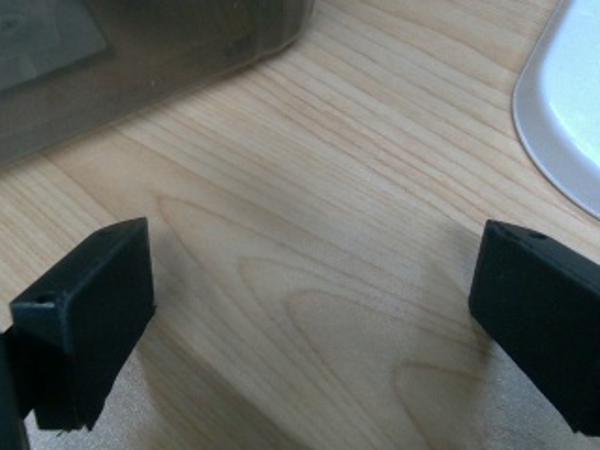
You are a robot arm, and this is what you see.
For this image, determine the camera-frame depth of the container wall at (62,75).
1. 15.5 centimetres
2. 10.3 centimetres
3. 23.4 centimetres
2
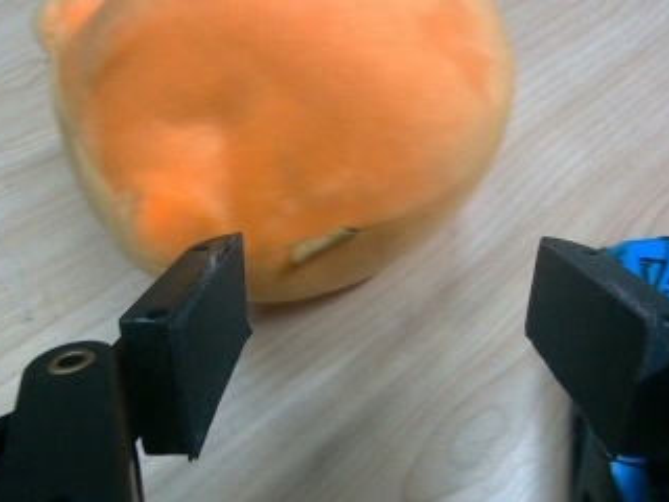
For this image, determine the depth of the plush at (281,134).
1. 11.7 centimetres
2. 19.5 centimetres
1
